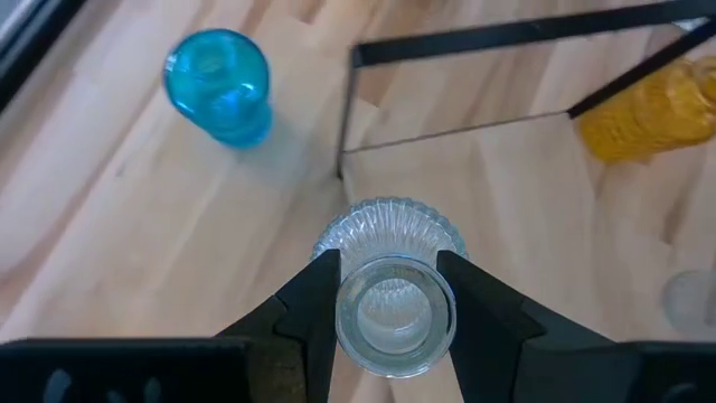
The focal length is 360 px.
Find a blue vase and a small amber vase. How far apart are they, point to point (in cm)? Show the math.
Blue vase: at (217, 77), depth: about 23.0 cm
Small amber vase: at (657, 118), depth: about 28.3 cm
Difference across the image: about 32.6 cm
Depth difference = 28.3 - 23.0 = 5.3 cm
Distance = sqrt(difference across the image^2 + depth difference^2) = sqrt(32.6^2 + 5.3^2) = 33.0 cm
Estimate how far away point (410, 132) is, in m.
0.335
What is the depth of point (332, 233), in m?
0.124
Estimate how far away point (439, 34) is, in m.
0.149
